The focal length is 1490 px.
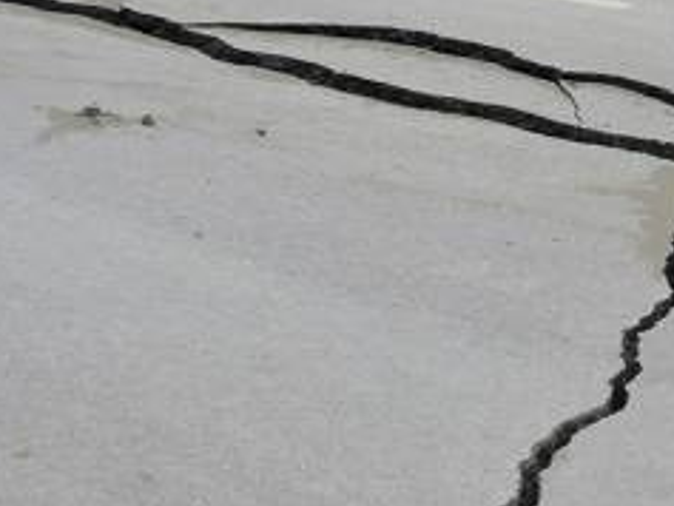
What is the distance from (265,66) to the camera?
7.22 m

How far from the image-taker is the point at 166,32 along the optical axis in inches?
311

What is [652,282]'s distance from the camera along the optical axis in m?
4.51

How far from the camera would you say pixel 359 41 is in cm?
771

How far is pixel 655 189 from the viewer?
536cm

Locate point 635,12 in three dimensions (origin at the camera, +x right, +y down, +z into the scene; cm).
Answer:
(170, -137, 833)

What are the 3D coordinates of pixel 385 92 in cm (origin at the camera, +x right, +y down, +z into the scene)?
(22, -72, 668)

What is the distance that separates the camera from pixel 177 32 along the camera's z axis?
788 centimetres

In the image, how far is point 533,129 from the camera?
6130mm

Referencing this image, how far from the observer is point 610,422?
11.9 feet

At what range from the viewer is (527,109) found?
21.0 ft
